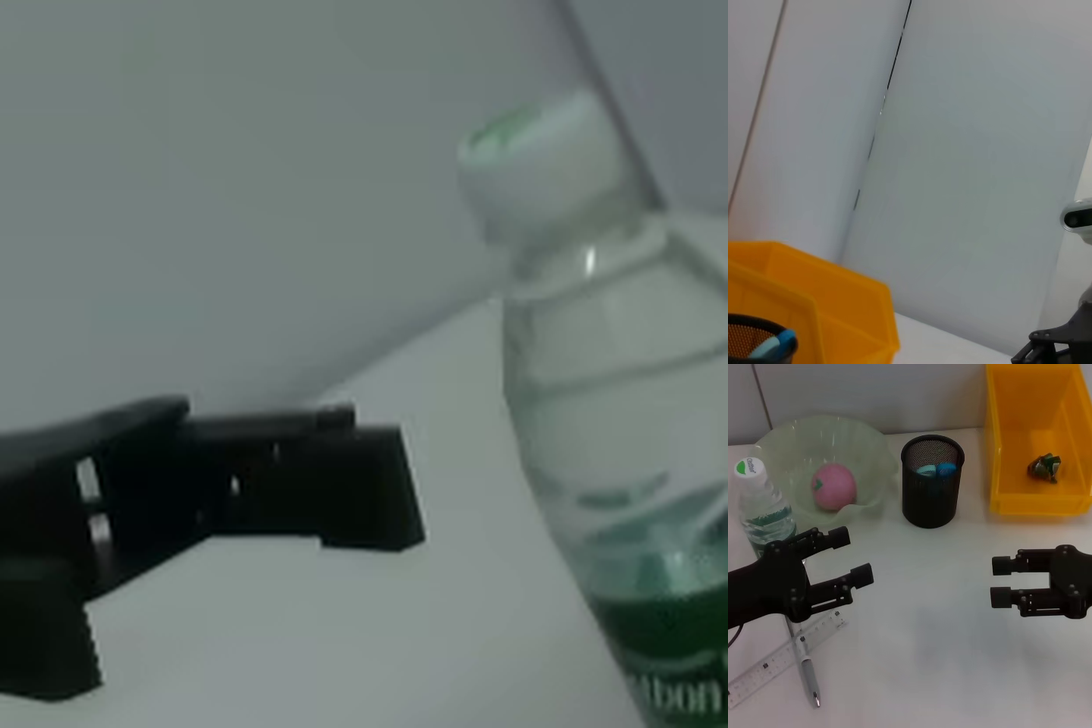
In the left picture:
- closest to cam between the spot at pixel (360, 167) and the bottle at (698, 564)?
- The bottle at (698, 564)
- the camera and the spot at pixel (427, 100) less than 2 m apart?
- Yep
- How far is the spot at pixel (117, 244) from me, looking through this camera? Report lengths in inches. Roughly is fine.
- About 35 in
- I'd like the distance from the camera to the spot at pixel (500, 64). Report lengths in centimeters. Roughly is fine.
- About 92 cm
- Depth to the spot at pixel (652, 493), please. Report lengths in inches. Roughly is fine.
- About 17 in
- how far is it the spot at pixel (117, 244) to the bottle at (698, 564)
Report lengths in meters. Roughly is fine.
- About 0.48 m
